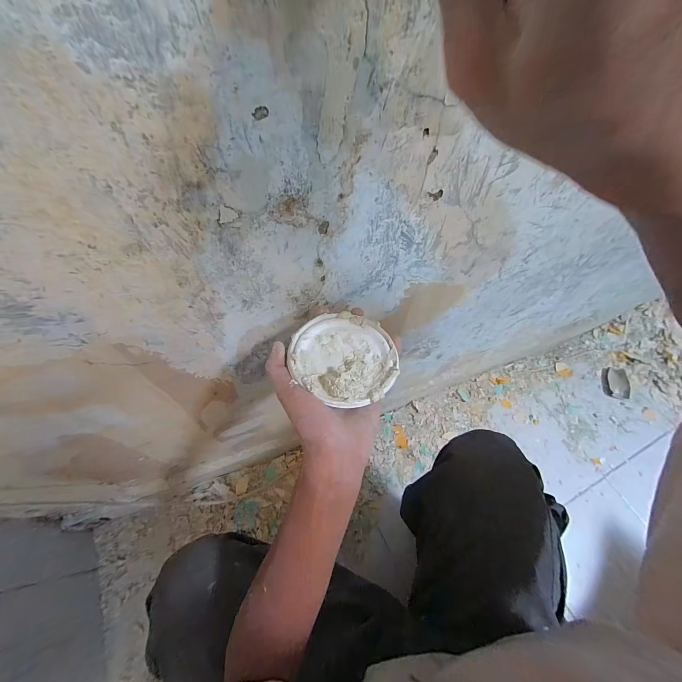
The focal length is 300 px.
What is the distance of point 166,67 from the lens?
145mm

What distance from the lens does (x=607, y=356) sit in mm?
1019

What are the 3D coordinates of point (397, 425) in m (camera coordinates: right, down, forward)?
(0.159, 0.240, 0.853)

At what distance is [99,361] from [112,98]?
0.767 feet

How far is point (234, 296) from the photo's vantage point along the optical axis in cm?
28.8

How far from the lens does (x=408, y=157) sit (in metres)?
0.24

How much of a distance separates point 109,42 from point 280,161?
9.4 cm

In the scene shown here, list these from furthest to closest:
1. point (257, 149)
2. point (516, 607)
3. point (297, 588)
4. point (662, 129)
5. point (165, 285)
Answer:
point (516, 607) → point (297, 588) → point (165, 285) → point (257, 149) → point (662, 129)

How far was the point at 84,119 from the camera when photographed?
0.15 meters

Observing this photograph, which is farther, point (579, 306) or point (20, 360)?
point (579, 306)

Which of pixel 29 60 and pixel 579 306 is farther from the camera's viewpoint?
pixel 579 306

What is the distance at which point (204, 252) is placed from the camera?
0.779 feet

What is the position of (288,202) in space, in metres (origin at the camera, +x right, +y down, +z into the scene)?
(-0.040, -0.106, 0.230)

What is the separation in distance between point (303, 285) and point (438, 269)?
18.6cm

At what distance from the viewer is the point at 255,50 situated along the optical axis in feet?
0.50

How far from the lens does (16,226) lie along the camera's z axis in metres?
0.18

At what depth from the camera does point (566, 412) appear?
2.987 ft

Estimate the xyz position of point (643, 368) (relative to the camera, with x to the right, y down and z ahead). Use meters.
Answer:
(0.987, 0.091, 0.982)

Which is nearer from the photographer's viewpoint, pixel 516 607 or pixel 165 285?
pixel 165 285

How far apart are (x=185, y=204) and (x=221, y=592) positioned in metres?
0.41

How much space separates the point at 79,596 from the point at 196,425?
495mm

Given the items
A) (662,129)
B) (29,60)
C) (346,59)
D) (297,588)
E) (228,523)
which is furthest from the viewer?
(228,523)

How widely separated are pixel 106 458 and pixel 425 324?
0.60 m
